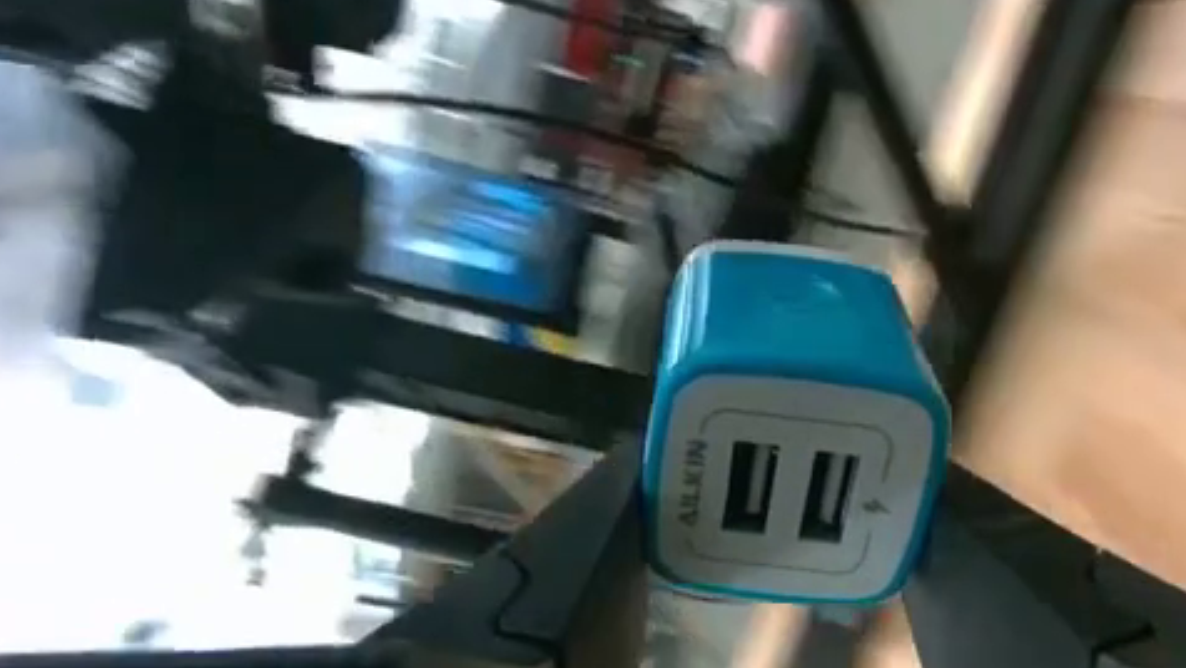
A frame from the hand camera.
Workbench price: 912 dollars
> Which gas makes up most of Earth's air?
Nitrogen
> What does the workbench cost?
912 dollars
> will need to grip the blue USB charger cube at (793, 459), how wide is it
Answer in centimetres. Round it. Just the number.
3
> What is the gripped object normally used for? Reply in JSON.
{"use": "charging devices over USB"}
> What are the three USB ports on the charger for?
It has only two USB ports.
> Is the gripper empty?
No, it is holding something.
